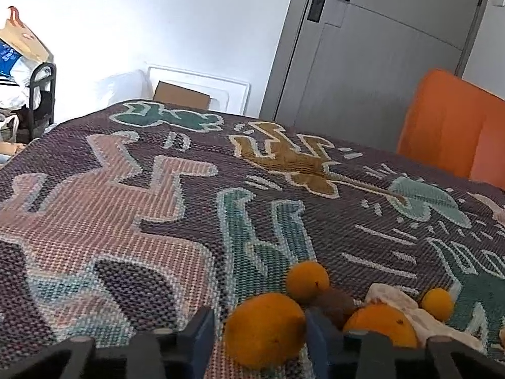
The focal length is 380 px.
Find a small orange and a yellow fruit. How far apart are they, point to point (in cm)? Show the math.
Small orange: pixel (381, 318), depth ~ 18.0 cm
Yellow fruit: pixel (307, 279), depth ~ 21.3 cm
Difference across the image ~ 3.8 cm
Depth difference = 21.3 - 18.0 = 3.3 cm
Straight-line distance = sqrt(difference across the image**2 + depth difference**2) = sqrt(3.8**2 + 3.3**2) = 5.0 cm
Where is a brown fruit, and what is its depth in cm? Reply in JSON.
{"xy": [336, 304], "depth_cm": 20.4}
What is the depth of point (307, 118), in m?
1.69
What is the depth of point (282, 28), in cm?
147.4
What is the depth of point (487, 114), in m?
0.78
